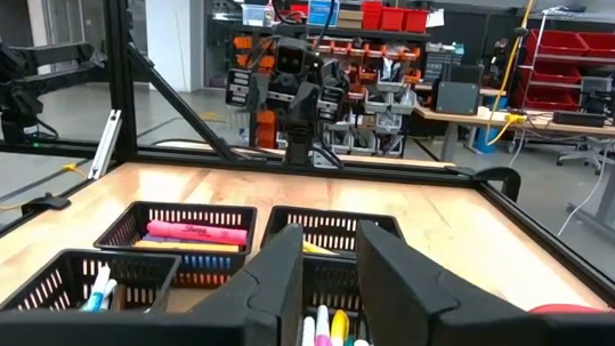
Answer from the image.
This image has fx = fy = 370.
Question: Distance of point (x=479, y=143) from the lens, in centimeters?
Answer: 355.6

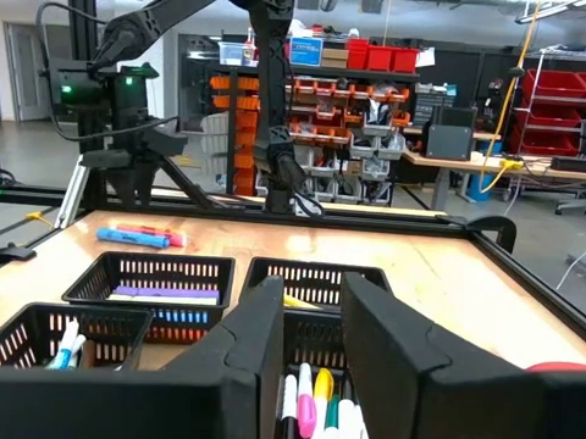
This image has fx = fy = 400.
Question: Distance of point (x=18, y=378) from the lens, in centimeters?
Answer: 3.4

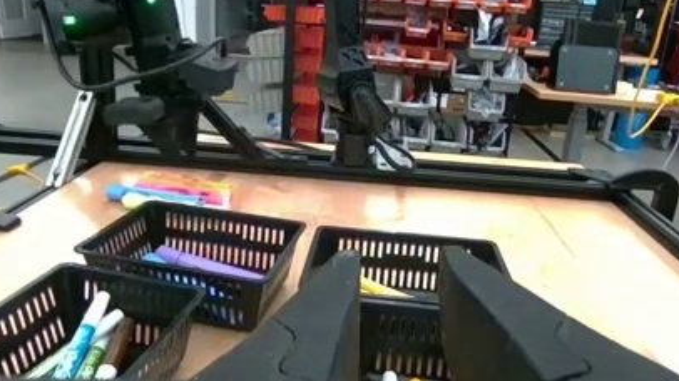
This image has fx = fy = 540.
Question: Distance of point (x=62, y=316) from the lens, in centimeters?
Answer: 37.7

